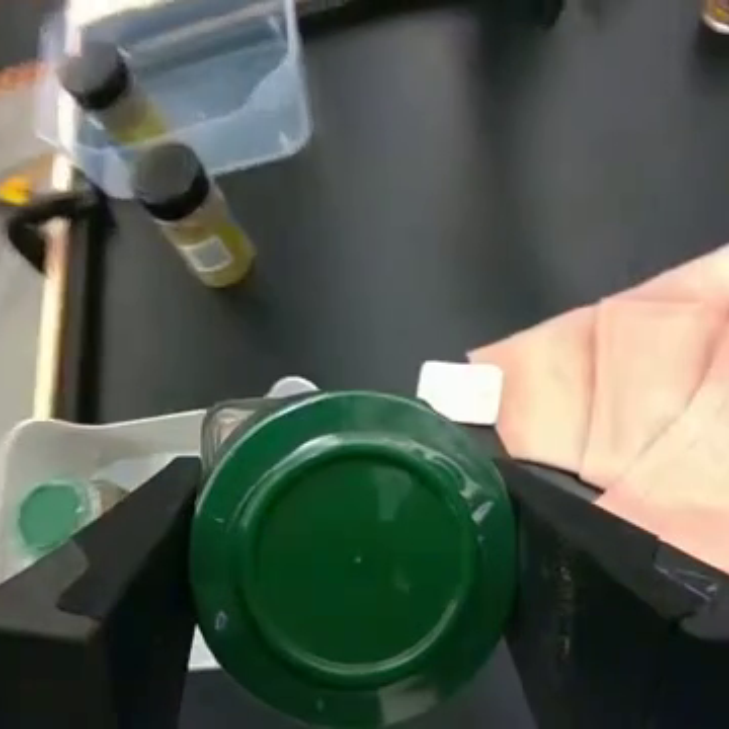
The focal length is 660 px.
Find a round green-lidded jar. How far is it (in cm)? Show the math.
Location: (353, 551)
Edge pixels: (189, 559), (515, 559)
Size in pixels = 515 - 189 = 326 px
Actual size: about 4.3 cm
Depth = focal length * actual size / size in pixels = 660 * 4.3 / 326 = 8.7 cm
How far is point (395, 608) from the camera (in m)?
0.082
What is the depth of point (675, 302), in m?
0.370
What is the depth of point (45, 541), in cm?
31.5
